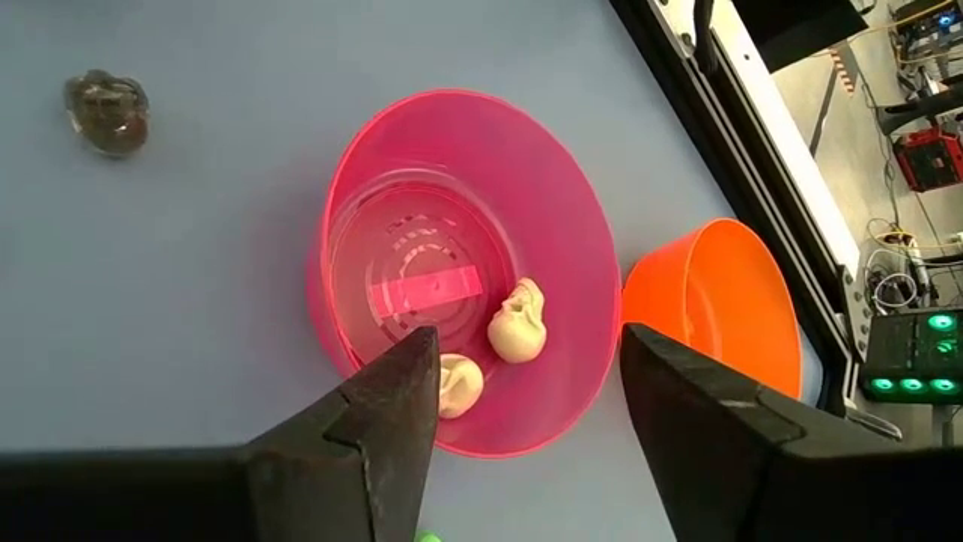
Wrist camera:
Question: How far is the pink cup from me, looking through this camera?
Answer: 20.8 cm.

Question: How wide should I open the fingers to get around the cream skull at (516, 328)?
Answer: 1.9 cm.

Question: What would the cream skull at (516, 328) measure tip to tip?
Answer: 3.0 cm.

